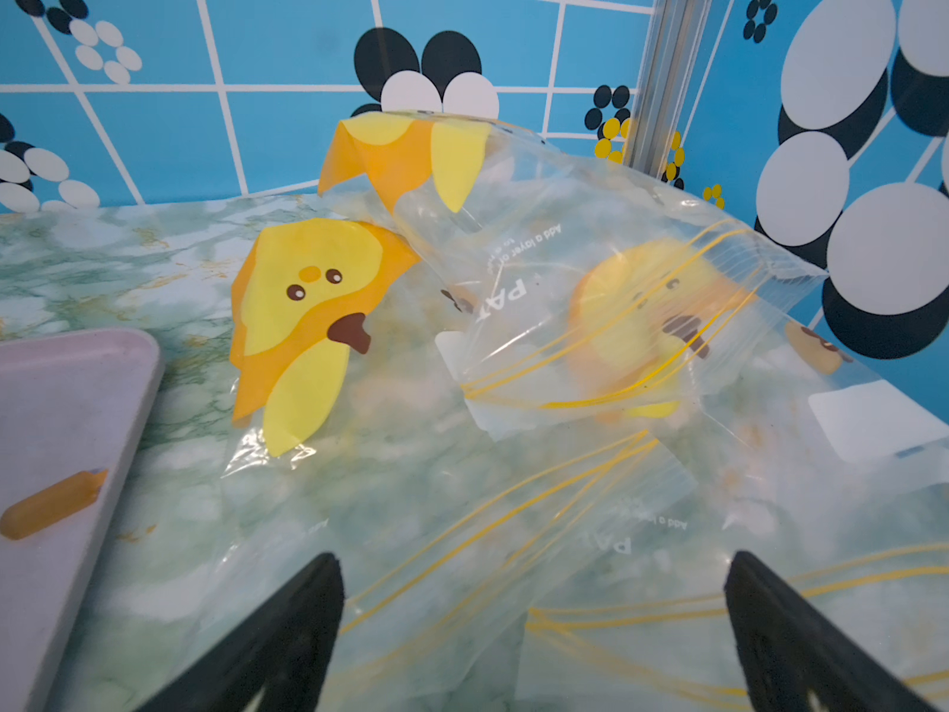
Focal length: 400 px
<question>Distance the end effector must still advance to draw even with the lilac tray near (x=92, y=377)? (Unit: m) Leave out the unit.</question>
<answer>0.110</answer>
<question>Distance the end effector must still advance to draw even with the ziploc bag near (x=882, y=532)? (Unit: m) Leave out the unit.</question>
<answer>0.072</answer>
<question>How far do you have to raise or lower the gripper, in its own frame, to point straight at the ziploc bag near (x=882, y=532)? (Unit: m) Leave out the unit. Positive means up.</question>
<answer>-0.070</answer>
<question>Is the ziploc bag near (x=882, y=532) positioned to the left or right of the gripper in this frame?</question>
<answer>right</answer>
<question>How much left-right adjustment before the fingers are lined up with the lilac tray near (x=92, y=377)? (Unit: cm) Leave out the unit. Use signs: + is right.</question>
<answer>-22.1</answer>
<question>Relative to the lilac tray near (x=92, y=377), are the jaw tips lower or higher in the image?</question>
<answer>lower</answer>
